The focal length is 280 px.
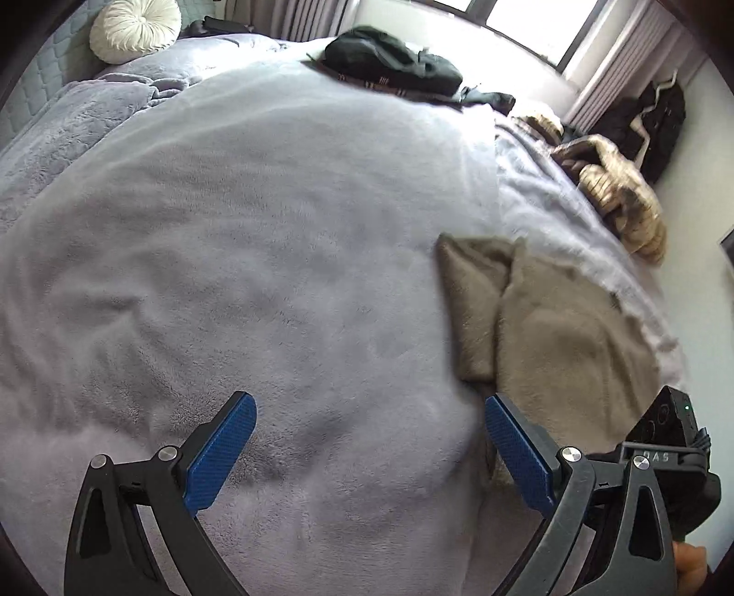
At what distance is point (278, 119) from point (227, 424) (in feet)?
1.132

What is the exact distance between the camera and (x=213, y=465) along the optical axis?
0.227 ft

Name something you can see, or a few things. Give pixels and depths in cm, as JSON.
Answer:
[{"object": "grey fleece bed", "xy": [257, 256], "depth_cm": 19.7}, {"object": "tan garment", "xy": [559, 334], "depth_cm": 26.3}]

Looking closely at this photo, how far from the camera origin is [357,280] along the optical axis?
218mm

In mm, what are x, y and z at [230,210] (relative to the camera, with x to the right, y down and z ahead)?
(-116, -85, 204)

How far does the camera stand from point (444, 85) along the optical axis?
488mm

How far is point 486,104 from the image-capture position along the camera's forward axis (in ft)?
1.934

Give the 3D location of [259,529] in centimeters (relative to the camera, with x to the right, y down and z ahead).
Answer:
(-6.3, 12.4, 11.8)

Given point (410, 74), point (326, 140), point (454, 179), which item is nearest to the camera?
point (326, 140)

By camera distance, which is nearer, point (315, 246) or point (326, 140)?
point (315, 246)

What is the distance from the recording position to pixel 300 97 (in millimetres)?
339

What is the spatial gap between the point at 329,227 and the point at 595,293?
385mm

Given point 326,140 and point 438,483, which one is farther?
point 326,140

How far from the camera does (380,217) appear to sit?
0.259 m

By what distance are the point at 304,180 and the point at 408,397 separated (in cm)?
21.4

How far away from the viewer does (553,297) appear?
28.9 cm

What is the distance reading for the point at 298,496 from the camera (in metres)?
0.136

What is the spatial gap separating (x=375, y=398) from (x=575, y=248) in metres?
0.405
